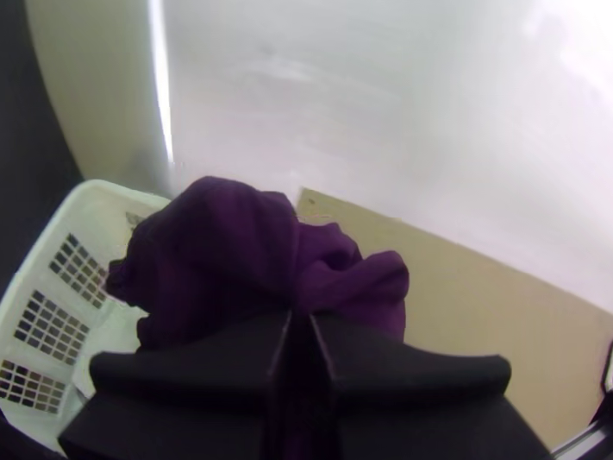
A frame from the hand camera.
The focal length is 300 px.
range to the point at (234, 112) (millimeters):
587
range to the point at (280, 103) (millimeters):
545
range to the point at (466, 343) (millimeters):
410
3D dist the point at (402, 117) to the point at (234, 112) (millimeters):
341
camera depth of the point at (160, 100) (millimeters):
607
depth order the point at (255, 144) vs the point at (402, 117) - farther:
point at (255, 144)
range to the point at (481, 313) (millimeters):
447
